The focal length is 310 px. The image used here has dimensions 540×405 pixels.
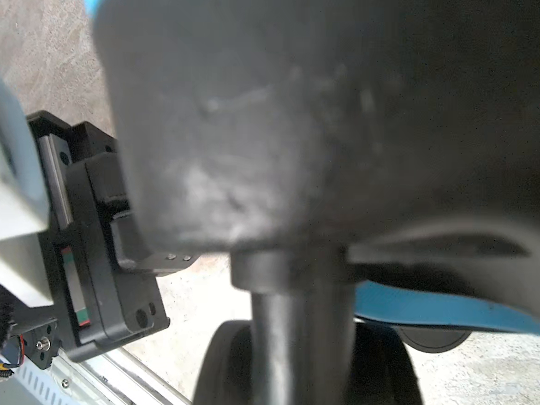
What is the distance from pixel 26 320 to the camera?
137mm

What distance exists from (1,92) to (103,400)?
381 mm

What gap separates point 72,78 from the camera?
0.365 m

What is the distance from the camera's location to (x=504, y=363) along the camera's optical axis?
0.195m

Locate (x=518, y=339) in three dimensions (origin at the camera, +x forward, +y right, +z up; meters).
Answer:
(0.192, 0.170, -0.088)

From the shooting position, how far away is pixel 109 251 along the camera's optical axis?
133 millimetres

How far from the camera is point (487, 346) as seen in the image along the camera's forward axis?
199mm

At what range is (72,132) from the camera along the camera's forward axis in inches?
6.00

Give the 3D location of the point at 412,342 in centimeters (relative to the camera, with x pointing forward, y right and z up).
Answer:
(21.8, 10.8, -9.9)

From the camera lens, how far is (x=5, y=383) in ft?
1.380

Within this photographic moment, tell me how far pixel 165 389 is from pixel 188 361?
0.148 feet

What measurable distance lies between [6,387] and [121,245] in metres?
0.459

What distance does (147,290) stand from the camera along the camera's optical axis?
144mm

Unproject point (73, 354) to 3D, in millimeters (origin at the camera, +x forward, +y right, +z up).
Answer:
(127, -79, -57)

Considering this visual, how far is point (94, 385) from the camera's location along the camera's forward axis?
356 mm
